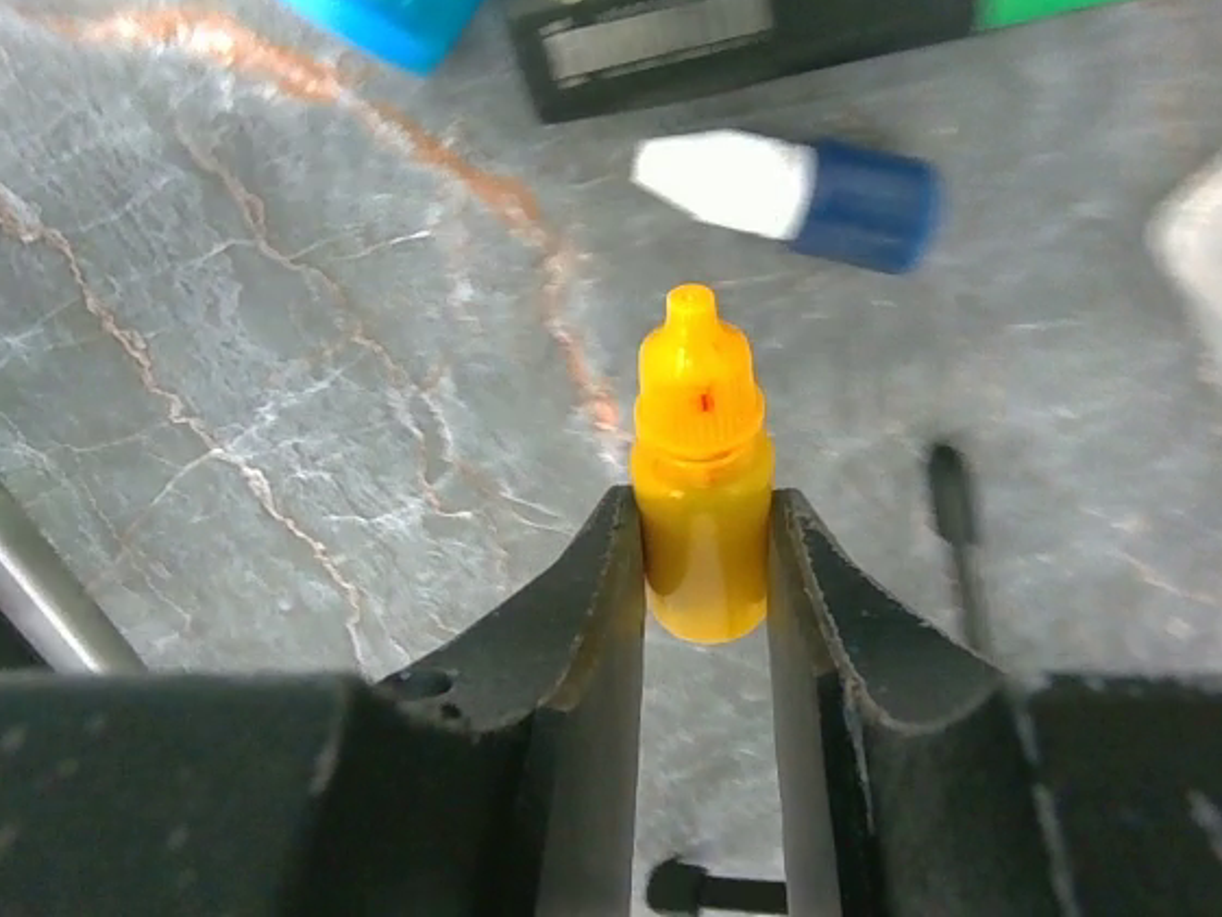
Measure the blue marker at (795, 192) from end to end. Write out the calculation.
True span ≈ 5.5 cm
Edges: (637, 158), (937, 224)
Span in pixels = √((937 - 637)² + (224 - 158)²) = 307 px
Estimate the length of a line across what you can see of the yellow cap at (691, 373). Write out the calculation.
True span ≈ 1.4 cm
Edges: (641, 373), (752, 373)
Span in pixels = 752 - 641 = 111 px
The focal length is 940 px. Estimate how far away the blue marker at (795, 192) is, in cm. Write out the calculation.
Distance from the camera = focal length · true span / span in pixels = 940 · 5.5 / 307 = 16.8 cm
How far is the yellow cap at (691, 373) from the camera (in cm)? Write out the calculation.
Distance from the camera = focal length · true span / span in pixels = 940 · 1.4 / 111 = 11.9 cm
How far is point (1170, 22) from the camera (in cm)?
17.5
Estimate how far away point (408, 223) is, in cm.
17.0
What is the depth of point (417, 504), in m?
0.21
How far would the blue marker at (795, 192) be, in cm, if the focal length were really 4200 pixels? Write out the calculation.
Distance from the camera = focal length · true span / span in pixels = 4200 · 5.5 / 307 = 75.2 cm
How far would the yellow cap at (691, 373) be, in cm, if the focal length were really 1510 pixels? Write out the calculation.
Distance from the camera = focal length · true span / span in pixels = 1510 · 1.4 / 111 = 19.0 cm
